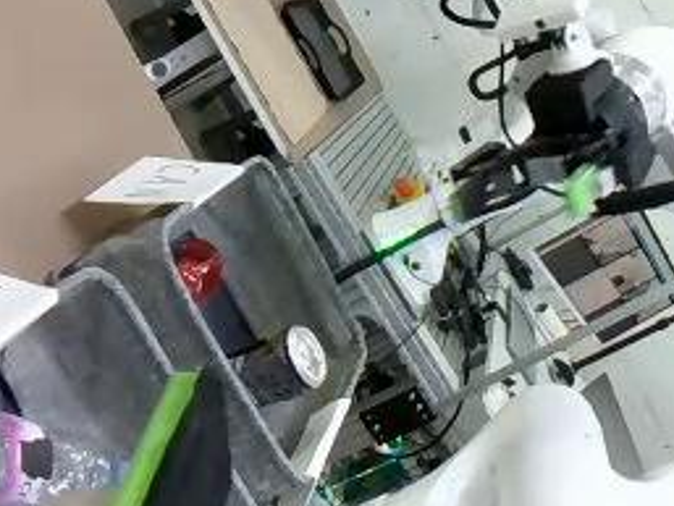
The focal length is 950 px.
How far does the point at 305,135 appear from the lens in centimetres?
198.3

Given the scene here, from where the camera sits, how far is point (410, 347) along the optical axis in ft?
6.68

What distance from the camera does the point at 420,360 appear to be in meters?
2.05

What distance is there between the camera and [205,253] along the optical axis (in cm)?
84.4

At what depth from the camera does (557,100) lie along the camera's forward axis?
2.328 ft

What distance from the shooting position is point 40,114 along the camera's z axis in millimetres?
774

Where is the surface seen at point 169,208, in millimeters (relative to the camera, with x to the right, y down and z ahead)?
(-134, -34, 749)

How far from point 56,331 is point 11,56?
11.56 inches

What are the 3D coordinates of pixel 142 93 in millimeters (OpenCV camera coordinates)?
(-205, -164, 973)

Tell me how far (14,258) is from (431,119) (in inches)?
108.52

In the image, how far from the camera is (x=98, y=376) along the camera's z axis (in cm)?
60.3

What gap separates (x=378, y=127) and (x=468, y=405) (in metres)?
0.82

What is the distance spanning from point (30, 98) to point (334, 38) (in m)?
1.87

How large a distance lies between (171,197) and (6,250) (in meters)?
0.14

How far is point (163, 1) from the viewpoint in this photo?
3492 mm

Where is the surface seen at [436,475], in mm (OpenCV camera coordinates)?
(95, 219, 909)

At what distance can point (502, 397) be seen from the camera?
2.19m

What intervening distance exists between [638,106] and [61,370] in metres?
0.48
